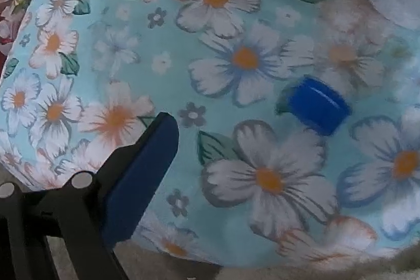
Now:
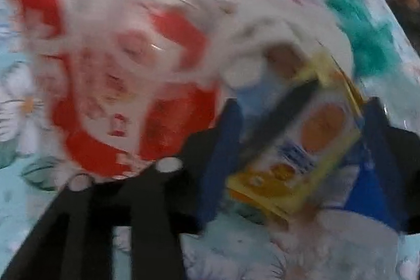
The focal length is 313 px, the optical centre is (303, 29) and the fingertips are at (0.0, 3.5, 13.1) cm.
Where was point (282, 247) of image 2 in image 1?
[331, 25]
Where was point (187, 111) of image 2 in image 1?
out of view
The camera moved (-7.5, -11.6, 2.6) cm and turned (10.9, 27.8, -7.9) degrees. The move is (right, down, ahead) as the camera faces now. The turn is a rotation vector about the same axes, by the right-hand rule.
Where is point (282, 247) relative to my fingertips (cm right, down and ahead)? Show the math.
In image 1: (331, 25)
Lens distortion: too large to triangulate
Depth by eye ~ 17.6 cm
Right of the camera ~ -1.4 cm
Down from the camera ~ 15.0 cm
From the fingertips = (right, down, depth) - fingertips = (-1.4, 15.0, 17.6) - (0.0, 3.5, 13.1) = (-1.4, 11.5, 4.5) cm
Between the fingers? no
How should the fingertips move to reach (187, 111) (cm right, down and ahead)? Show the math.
In image 1: out of view, so can't triangulate
Depth by eye ~ 20.7 cm
Right of the camera ~ -8.3 cm
Down from the camera ~ 5.8 cm
From the fingertips = (right, down, depth) - fingertips = (-8.3, 5.8, 20.7) - (0.0, 3.5, 13.1) = (-8.3, 2.3, 7.6) cm
Between the fingers? no
